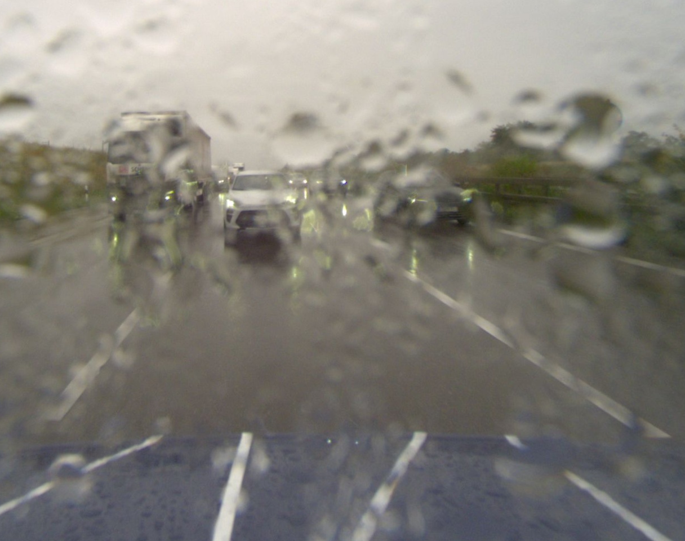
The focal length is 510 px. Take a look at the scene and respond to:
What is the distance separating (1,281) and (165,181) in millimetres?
9370

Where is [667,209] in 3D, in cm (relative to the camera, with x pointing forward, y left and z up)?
(1029, -558, 120)

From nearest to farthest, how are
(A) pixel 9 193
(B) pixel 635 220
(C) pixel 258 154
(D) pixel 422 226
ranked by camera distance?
1. (B) pixel 635 220
2. (C) pixel 258 154
3. (D) pixel 422 226
4. (A) pixel 9 193

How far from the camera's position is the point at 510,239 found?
12395 mm

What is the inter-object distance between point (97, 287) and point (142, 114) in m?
13.4

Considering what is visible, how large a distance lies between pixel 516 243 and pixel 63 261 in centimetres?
938

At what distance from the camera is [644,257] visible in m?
9.98

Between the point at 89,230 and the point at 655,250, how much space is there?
543 inches

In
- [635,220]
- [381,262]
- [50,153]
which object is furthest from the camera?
[50,153]

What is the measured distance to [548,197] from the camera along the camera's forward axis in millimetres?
16052

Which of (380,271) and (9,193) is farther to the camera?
(9,193)

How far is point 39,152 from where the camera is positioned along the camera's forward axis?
33.8 m

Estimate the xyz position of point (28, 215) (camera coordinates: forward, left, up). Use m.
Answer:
(18.69, 12.69, 2.04)

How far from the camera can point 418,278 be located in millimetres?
8309

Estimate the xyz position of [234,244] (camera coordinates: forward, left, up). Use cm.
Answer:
(1158, 256, 58)

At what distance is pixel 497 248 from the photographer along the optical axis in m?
11.2

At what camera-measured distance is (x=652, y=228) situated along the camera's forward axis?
10266 mm

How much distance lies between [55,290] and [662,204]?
10.2 meters

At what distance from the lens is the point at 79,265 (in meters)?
8.79

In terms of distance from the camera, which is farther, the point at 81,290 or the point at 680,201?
the point at 680,201

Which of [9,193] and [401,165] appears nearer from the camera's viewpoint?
[9,193]

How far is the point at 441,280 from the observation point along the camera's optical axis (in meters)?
8.13

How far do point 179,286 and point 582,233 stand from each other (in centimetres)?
836
